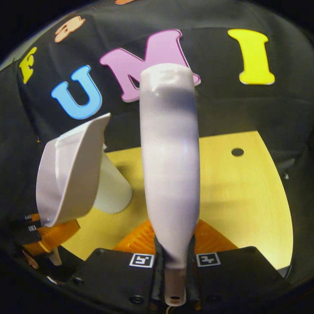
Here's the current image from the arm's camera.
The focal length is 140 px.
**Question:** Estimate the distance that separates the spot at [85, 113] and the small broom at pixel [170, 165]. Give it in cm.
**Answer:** Looks like 74.3 cm.

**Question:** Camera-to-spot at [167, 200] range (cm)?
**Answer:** 8.5 cm.

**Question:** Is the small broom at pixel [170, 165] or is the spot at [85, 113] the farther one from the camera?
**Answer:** The spot at [85, 113] lies farther out.

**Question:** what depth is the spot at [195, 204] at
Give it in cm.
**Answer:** The depth is 8.9 cm.

